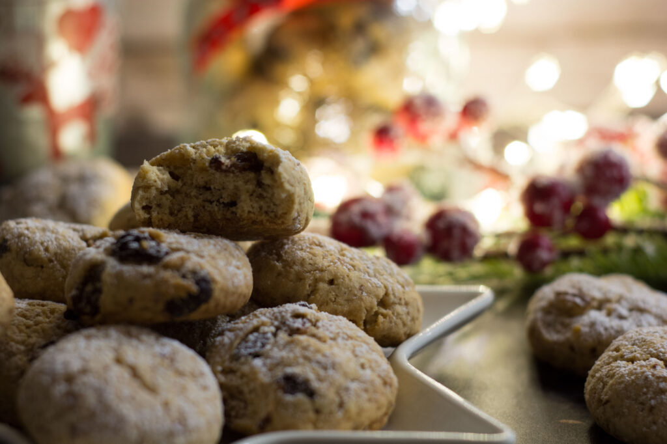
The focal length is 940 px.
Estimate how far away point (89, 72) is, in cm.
54.0
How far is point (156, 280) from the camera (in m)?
0.24
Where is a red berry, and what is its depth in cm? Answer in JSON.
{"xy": [361, 222], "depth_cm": 38.1}
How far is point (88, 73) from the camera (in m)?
0.54
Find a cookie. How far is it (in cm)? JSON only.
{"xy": [301, 372], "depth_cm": 24.0}
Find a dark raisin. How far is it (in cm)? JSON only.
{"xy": [139, 249], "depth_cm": 24.3}
